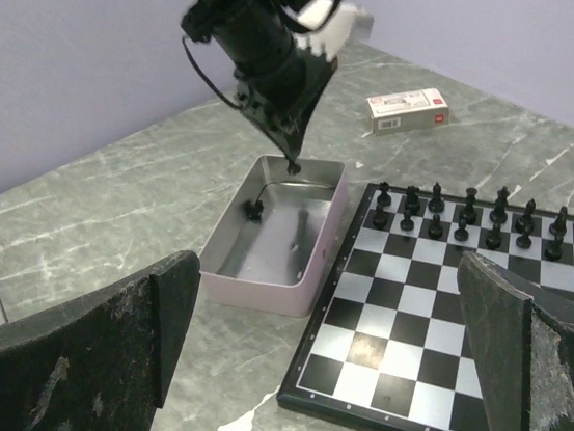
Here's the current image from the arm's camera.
The small white box seen at 404,109: less than 0.5 meters from camera? No
The tin seen at 260,287: less than 0.23 meters from camera? No
Pixel 57,334: less than 0.2 meters from camera? Yes
Pixel 348,24: less than 1 meter from camera? Yes
Pixel 60,314: less than 0.2 meters from camera? Yes
